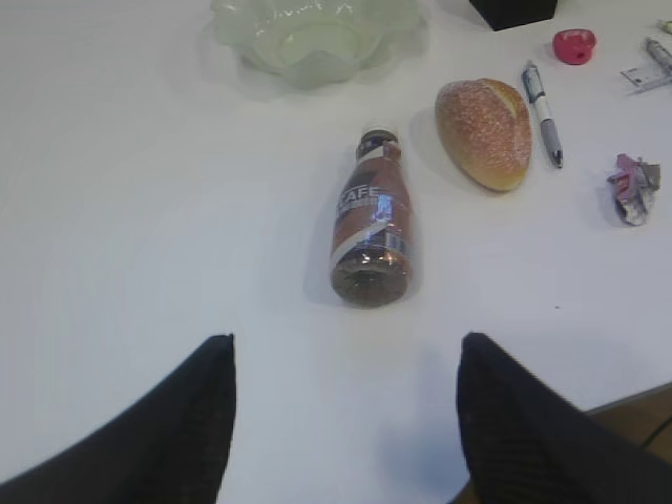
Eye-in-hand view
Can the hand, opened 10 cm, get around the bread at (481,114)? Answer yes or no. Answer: yes
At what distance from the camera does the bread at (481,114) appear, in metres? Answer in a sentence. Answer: The range from the camera to the bread at (481,114) is 0.405 m.
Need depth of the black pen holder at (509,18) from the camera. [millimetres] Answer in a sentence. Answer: The estimated depth of the black pen holder at (509,18) from the camera is 569 mm.
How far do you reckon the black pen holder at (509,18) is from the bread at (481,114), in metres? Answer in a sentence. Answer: In the real scene, the black pen holder at (509,18) and the bread at (481,114) are separated by 0.231 m, point to point.
